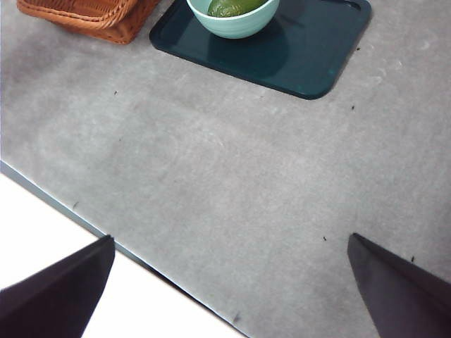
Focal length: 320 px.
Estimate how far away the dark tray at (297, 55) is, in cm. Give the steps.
Actual span ~ 25.0 cm
Edge pixels: (160, 49), (352, 49)
Span in pixels = 352 - 160 = 192 px
Distance from the camera = focal length * actual span / span in pixels = 320 * 25.0 / 192 = 41.7 cm
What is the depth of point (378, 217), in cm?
29.7
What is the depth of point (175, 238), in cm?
32.4
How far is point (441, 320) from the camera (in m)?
0.075
